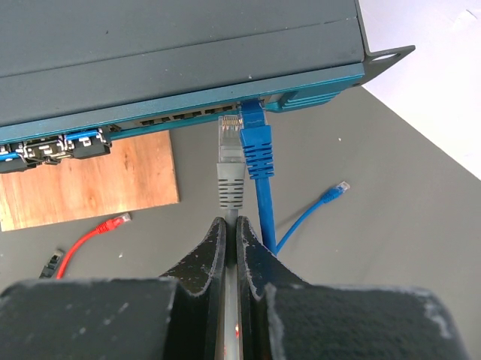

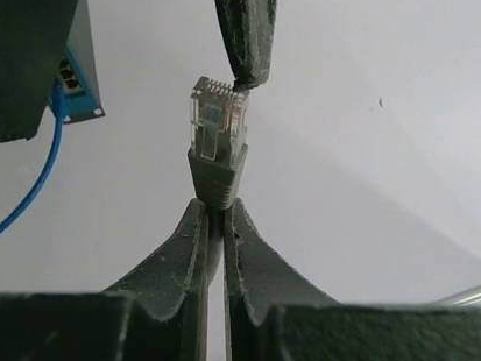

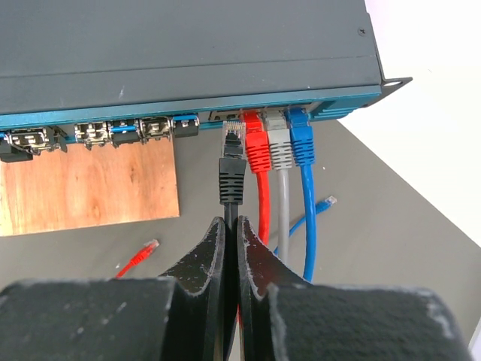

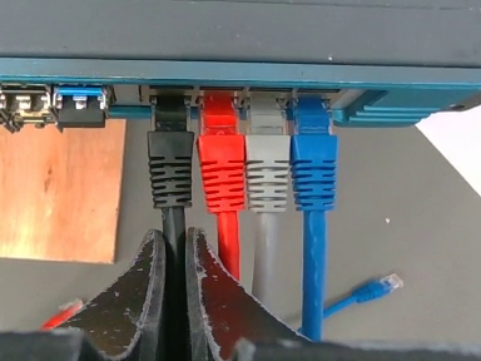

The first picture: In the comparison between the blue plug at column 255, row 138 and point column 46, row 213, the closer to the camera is the blue plug at column 255, row 138.
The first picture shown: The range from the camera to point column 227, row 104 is 116 mm.
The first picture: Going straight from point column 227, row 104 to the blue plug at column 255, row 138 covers 20 mm.
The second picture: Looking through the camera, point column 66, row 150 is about 635 mm away.
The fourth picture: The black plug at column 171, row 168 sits 139 mm from the camera.
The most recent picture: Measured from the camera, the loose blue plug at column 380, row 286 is 432 mm away.
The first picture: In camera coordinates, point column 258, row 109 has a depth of 126 mm.
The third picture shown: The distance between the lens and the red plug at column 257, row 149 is 165 mm.
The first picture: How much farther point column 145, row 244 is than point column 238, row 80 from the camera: 289 mm.
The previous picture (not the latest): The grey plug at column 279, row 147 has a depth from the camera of 170 mm.
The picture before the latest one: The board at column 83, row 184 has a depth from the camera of 394 mm.
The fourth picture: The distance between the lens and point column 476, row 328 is 450 mm.
